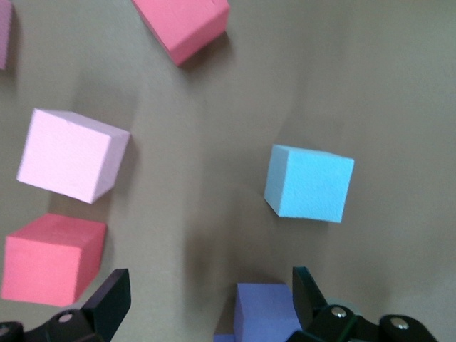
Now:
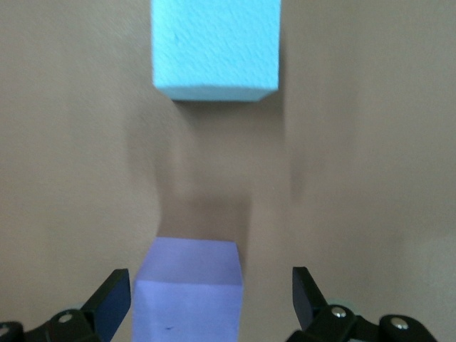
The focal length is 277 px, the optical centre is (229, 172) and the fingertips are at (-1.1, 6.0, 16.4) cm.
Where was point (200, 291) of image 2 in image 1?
[282, 323]
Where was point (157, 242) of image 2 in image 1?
[240, 287]
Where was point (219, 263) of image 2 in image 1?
[283, 302]
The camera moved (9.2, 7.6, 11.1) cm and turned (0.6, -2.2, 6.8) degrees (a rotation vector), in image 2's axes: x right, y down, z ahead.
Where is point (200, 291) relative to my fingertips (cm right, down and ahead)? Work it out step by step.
Same point in image 1: (282, 323)
Lens distortion: small
Corrected for the turn = (282, 323) rotated by (-0.6, 2.2, -6.8) degrees = (311, 320)
Parallax in x = 311 − 200 = 111 px
Pixels from centre = 311 − 229 = 82 px
Depth = (focal length × move right − pixels from centre × move ahead) ÷ parallax = (277 × 9.2 − 82 × 11.1) ÷ 111 = (2548.4 − 910.2) ÷ 111 = 1638.2 ÷ 111 = 14.8 cm
Right of the camera = (x − centre x) × depth ÷ focal length = (200 − 229) × 14.8 ÷ 277 = -1.5 cm
Down from the camera = (y − centre y) × depth ÷ focal length = (291 − 172) × 14.8 ÷ 277 = 6.4 cm
From the fingertips = (right, down, depth) − fingertips = (-1.5, 6.4, 14.8) − (-1.1, 6.0, 16.4) = (-0.4, 0.4, -1.6) cm
Between the fingers? yes
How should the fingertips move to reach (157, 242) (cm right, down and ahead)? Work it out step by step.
Same point in image 1: (240, 287)
Lens distortion: small
Corrected for the turn = (240, 287) rotated by (-0.6, 2.2, -6.8) degrees = (265, 288)
Parallax in x = 265 − 157 = 108 px
Pixels from centre = 265 − 229 = 36 px
Depth = (focal length × move right − pixels from centre × move ahead) ÷ parallax = (277 × 9.2 − 36 × 11.1) ÷ 108 = (2548.4 − 399.6) ÷ 108 = 2148.8 ÷ 108 = 19.9 cm
Right of the camera = (x − centre x) × depth ÷ focal length = (157 − 229) × 19.9 ÷ 277 = -5.2 cm
Down from the camera = (y − centre y) × depth ÷ focal length = (242 − 172) × 19.9 ÷ 277 = 5.0 cm
From the fingertips = (right, down, depth) − fingertips = (-5.2, 5.0, 19.9) − (-1.1, 6.0, 16.4) = (-4.1, -1.0, 3.5) cm
Between the fingers? no
